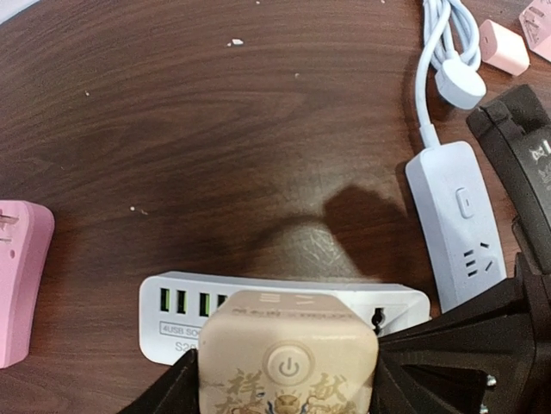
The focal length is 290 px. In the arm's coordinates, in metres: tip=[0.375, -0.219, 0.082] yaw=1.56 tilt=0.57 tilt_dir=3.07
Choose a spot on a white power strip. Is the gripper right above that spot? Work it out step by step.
White power strip: at (173, 320)
Spot straight below the gripper: (286, 365)
Error right in the picture ≈ -0.056 m
Error up in the picture ≈ 0.003 m
Picture right, in the arm's axes = (cos(yaw), sin(yaw)) = (cos(1.56), sin(1.56)) = (0.011, 1.000)
Picture up, in the arm's axes = (-sin(yaw), cos(yaw)) = (-1.000, 0.011)
Move = error right · picture right + error up · picture up = -0.056 · (0.011, 1.000) + 0.003 · (-1.000, 0.011) = (-0.004, -0.056) m
Goal = tip + move = (0.375, -0.219) + (-0.004, -0.056) = (0.371, -0.275) m
Distance to move = √((-0.004)² + (-0.056)²) = 0.056 m
Lined up (within 0.02 m)? 0.056 ≥ 0.02, so no
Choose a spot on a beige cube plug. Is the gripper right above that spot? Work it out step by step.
Beige cube plug: at (288, 354)
Spot straight below the gripper: (286, 365)
Error right in the picture ≈ 0.000 m
Error up in the picture ≈ 0.010 m
Picture right, in the arm's axes = (cos(yaw), sin(yaw)) = (cos(1.56), sin(1.56)) = (0.011, 1.000)
Picture up, in the arm's axes = (-sin(yaw), cos(yaw)) = (-1.000, 0.011)
Move = error right · picture right + error up · picture up = 0.000 · (0.011, 1.000) + 0.010 · (-1.000, 0.011) = (-0.010, 0.000) m
Goal = tip + move = (0.375, -0.219) + (-0.010, 0.000) = (0.365, -0.219) m
Distance to move = √((-0.010)² + 0.000²) = 0.010 m
Lined up (within 0.02 m)? 0.010 < 0.02, so yes
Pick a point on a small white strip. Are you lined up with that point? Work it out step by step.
Small white strip: at (461, 216)
Spot straight below the gripper: (286, 365)
Error right in the picture ≈ 0.106 m
Error up in the picture ≈ 0.060 m
Picture right, in the arm's axes = (cos(yaw), sin(yaw)) = (cos(1.56), sin(1.56)) = (0.011, 1.000)
Picture up, in the arm's axes = (-sin(yaw), cos(yaw)) = (-1.000, 0.011)
Move = error right · picture right + error up · picture up = 0.106 · (0.011, 1.000) + 0.060 · (-1.000, 0.011) = (-0.059, 0.107) m
Goal = tip + move = (0.375, -0.219) + (-0.059, 0.107) = (0.316, -0.112) m
Distance to move = √((-0.059)² + 0.107²) = 0.122 m
Lined up (within 0.02 m)? 0.122 ≥ 0.02, so no
